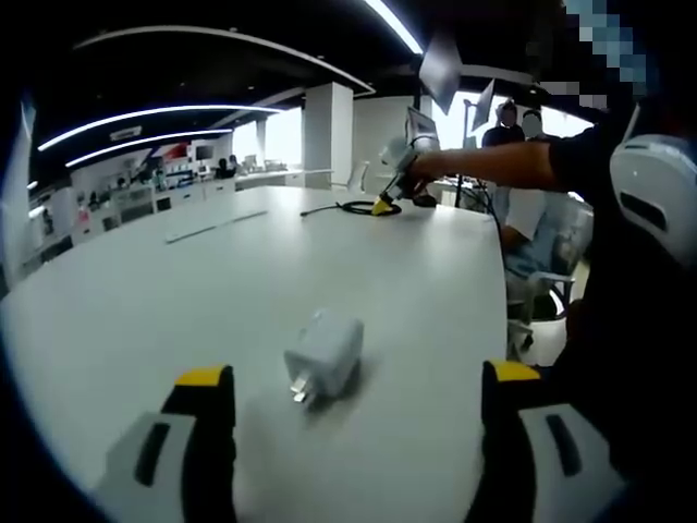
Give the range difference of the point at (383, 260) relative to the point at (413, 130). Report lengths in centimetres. around -49.1 centimetres
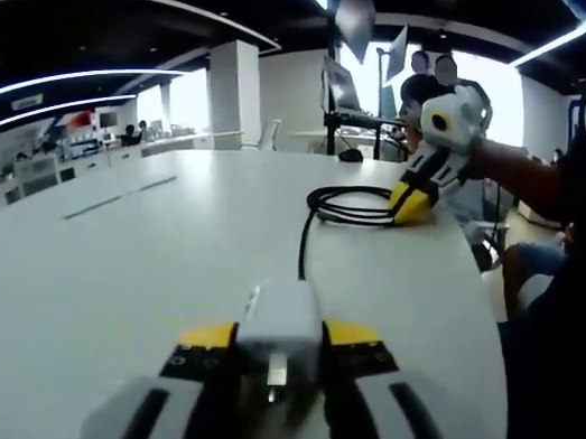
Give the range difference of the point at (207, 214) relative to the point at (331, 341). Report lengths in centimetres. around 22.7 centimetres
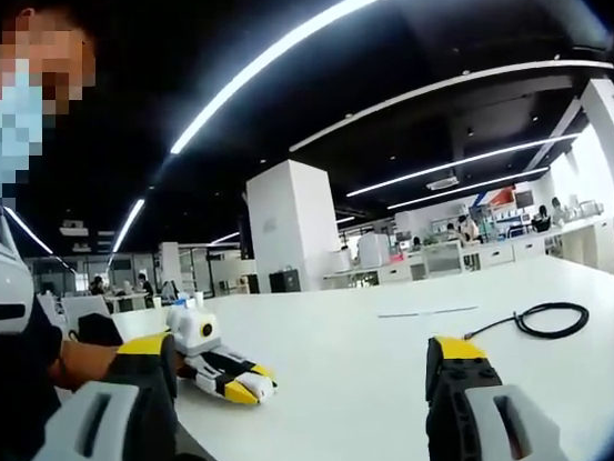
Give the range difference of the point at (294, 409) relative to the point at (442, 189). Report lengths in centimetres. around -464.3 centimetres
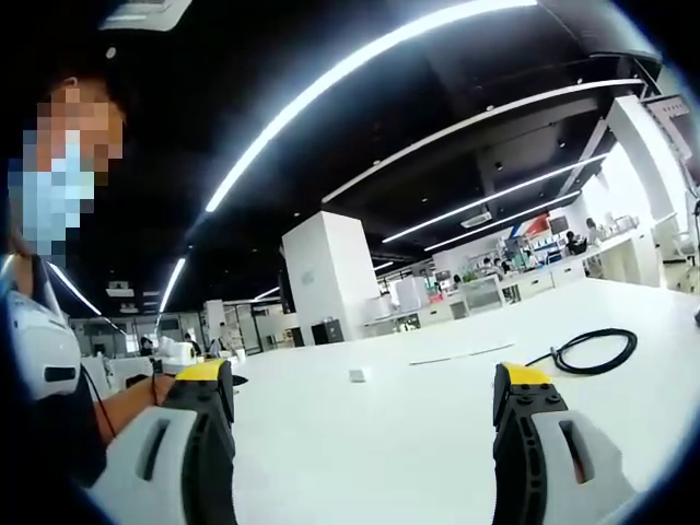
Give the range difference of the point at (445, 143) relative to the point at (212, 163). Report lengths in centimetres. around 72.6 centimetres
